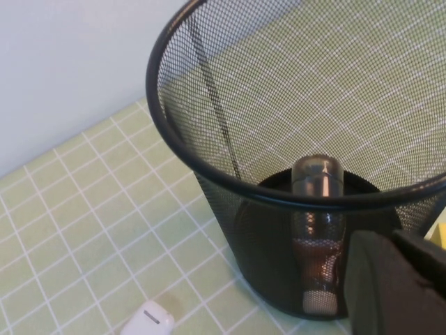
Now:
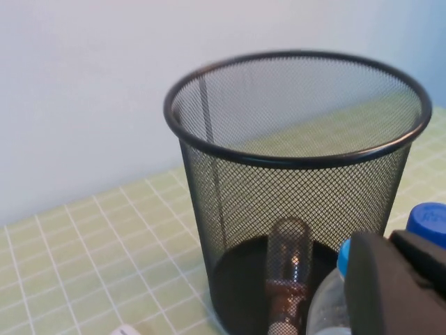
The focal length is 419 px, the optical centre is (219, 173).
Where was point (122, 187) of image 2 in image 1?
[113, 117]
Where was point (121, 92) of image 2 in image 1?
[84, 7]
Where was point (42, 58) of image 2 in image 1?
out of view
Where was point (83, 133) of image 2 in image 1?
[50, 68]
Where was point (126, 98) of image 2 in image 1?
[92, 14]
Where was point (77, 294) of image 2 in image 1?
[89, 264]
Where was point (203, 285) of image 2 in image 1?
[225, 238]
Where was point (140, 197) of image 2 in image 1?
[136, 130]
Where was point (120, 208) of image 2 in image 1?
[116, 147]
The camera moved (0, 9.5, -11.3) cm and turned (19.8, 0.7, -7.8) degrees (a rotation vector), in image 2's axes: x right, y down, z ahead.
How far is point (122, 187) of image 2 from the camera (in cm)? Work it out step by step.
Same point in image 1: (113, 117)
Lens distortion: small
With the camera's turn undone = (113, 117) rotated by (-19.8, -0.7, 7.8) degrees = (105, 248)
Disparity in y = 248 - 187 = 61 px
Pixels from centre = 248 - 173 = 75 px
Depth = (focal length × move down - pixels from centre × move ahead) / disparity = (419 × 9.5 - 75 × (-11.3)) / 61 = (3980.5 - (-847.5)) / 61 = 4828 / 61 = 79.1 cm
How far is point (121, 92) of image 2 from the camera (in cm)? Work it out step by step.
Same point in image 1: (84, 7)
Lens distortion: small
With the camera's turn undone = (84, 7) rotated by (-19.8, -0.7, 7.8) degrees = (101, 144)
Disparity in y = 144 - 92 = 52 px
Pixels from centre = 144 - 173 = -29 px
Depth = (focal length × move down - pixels from centre × move ahead) / disparity = (419 × 9.5 - (-29) × (-11.3)) / 52 = (3980.5 - 327.7) / 52 = 3652.8 / 52 = 70.2 cm
